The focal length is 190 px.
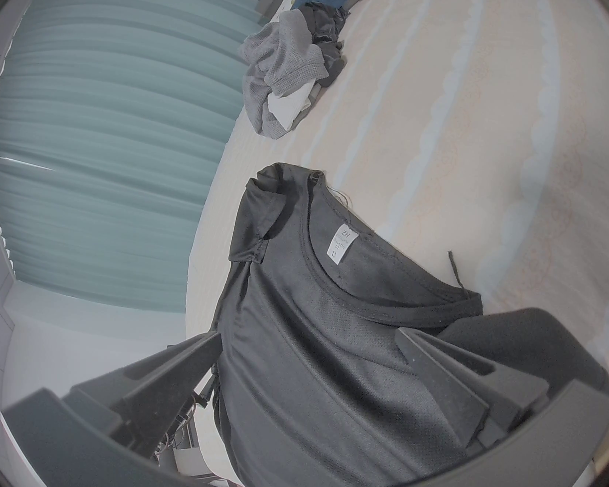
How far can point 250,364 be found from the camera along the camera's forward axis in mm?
257

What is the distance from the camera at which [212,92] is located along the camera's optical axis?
1.029 metres

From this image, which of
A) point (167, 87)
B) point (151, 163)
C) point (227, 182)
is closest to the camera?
point (227, 182)

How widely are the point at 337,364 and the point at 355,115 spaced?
0.243m

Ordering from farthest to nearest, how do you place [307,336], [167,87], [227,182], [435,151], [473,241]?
[167,87], [227,182], [307,336], [435,151], [473,241]

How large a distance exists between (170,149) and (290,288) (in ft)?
5.130

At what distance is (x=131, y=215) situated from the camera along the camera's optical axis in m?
1.291

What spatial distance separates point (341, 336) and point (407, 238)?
89 mm

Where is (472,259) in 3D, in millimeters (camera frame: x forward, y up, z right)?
(86, -10, 95)

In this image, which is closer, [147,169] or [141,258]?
[147,169]

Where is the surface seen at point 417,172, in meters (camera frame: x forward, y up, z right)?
(0.121, 0.051, 0.082)

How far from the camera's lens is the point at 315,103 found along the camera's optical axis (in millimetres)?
255

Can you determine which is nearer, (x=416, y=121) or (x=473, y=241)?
(x=473, y=241)

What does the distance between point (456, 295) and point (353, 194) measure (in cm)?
11.7

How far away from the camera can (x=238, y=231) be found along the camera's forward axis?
10.51 inches

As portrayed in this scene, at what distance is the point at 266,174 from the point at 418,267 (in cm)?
23.1

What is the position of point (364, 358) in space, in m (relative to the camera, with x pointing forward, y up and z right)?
(0.120, -0.082, 0.043)

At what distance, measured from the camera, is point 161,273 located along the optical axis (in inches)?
69.91

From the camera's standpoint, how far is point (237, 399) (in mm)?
277

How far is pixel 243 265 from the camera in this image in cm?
32.1

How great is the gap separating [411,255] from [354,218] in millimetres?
58

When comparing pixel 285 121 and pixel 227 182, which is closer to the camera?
pixel 285 121

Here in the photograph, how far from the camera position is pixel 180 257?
1.762m
